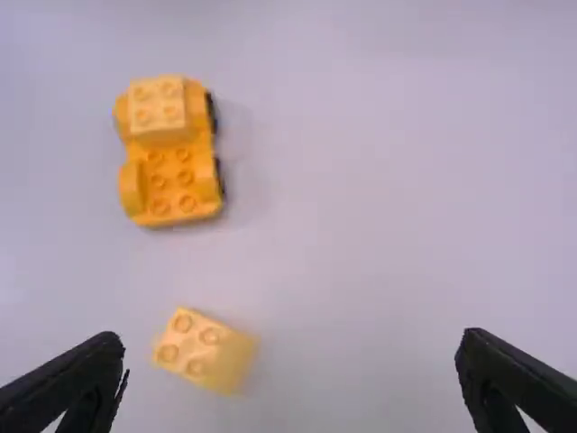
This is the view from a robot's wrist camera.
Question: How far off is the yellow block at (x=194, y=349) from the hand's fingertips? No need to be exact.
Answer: 10 centimeters

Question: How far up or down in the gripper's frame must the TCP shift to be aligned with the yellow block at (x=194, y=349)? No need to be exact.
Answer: down 6 centimeters

